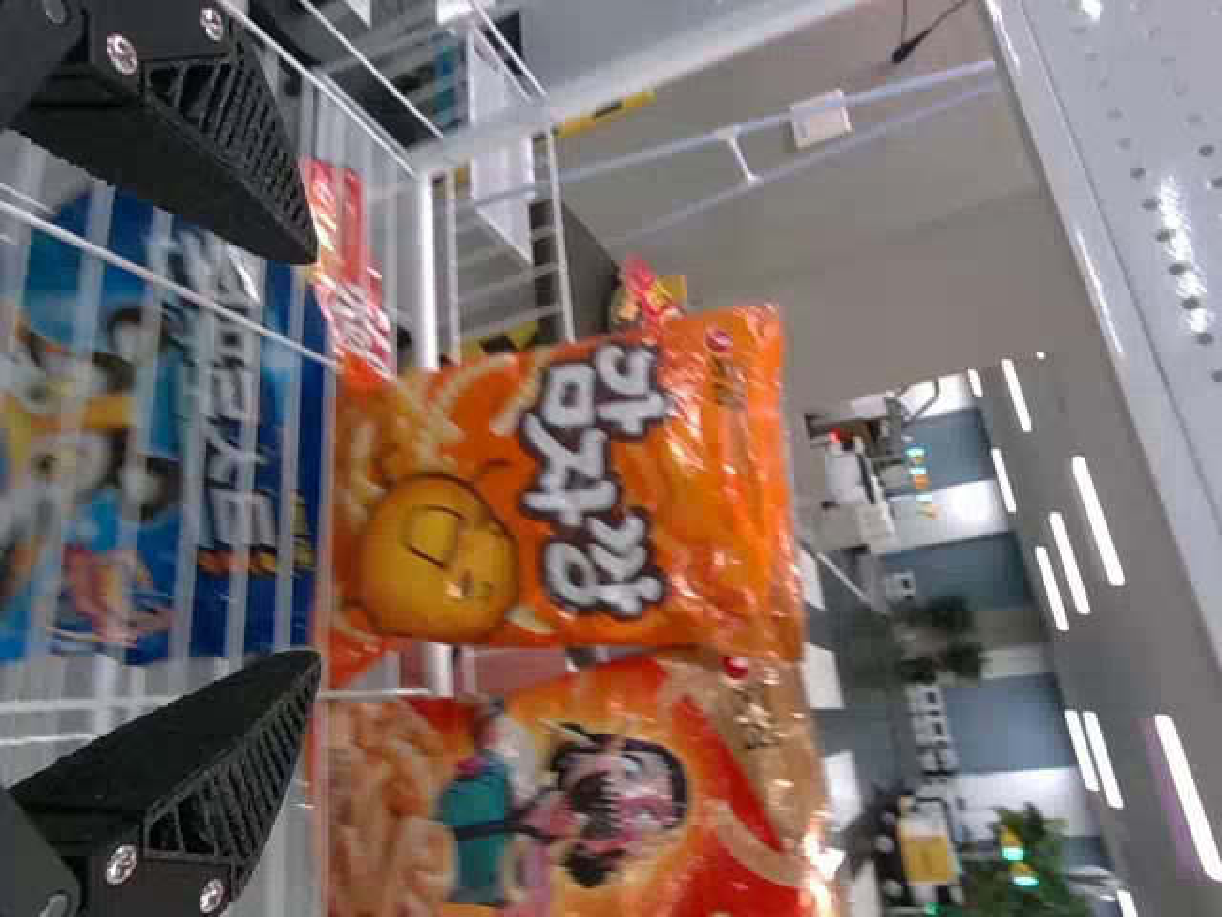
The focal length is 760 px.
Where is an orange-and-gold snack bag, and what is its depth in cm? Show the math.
Position in the image: (587, 491)
Edges: (334, 505), (788, 482)
Size in the image = √((788 - 334)² + (505 - 482)²) = 455 px
Real size ≈ 20.4 cm
Distance = focal length × real size / size in the image = 760 × 20.4 / 455 = 34.1 cm
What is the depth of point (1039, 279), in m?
1.656
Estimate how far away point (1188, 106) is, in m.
0.317
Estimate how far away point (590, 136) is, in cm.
199.8
